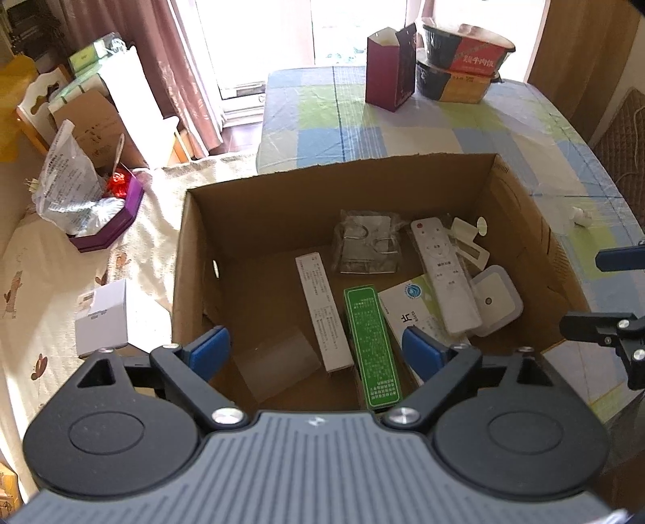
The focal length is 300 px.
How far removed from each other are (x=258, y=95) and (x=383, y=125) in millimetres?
1591

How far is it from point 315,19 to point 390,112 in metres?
1.31

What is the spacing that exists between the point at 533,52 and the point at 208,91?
153.1 centimetres

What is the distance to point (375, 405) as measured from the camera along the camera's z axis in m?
0.22

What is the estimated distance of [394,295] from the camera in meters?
0.30

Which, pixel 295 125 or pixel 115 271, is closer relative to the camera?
pixel 295 125

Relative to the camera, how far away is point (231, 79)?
5.253 feet

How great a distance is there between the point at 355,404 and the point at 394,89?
50.0 cm

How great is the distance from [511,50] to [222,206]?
0.59 m

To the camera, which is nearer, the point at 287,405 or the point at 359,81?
the point at 287,405

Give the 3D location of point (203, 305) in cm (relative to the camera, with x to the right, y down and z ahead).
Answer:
(-9.3, 3.9, 23.6)

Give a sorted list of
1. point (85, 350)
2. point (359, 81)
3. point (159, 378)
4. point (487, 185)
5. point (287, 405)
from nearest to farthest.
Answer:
point (159, 378) < point (287, 405) < point (487, 185) < point (85, 350) < point (359, 81)

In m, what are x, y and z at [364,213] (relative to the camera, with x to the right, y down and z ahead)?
(0.051, -0.048, 0.314)

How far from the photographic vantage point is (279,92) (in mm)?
561

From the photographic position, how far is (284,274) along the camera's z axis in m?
0.34

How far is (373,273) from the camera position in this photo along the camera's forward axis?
341 mm

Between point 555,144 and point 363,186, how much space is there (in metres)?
0.56

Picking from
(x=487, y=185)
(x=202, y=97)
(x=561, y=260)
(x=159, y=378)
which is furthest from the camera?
(x=202, y=97)

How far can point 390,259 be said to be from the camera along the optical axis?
323mm

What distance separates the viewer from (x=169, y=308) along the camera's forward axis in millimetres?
618

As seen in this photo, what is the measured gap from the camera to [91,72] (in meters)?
0.63

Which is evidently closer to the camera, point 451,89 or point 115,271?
point 451,89

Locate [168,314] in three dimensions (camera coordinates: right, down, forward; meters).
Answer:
(-0.321, 0.122, 0.591)
